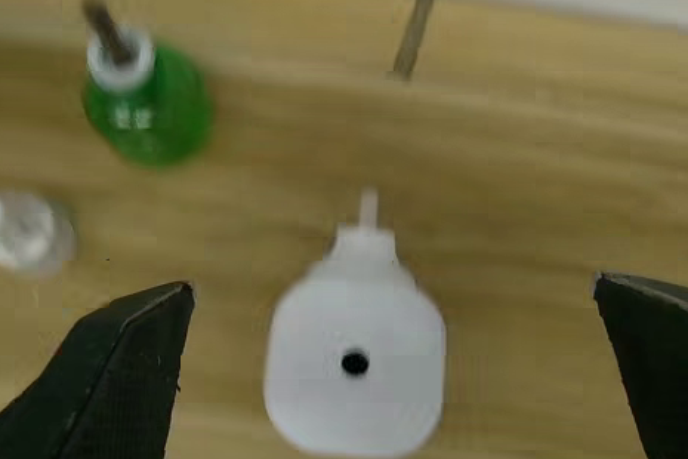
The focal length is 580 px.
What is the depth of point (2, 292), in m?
0.209
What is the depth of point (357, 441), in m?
0.166
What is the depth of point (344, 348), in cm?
17.3
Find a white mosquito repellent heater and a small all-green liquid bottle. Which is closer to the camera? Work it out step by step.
White mosquito repellent heater: at (354, 378), depth ~ 17.0 cm
Small all-green liquid bottle: at (147, 102), depth ~ 19.1 cm
Comparison: 17.0 < 19.1
Answer: white mosquito repellent heater
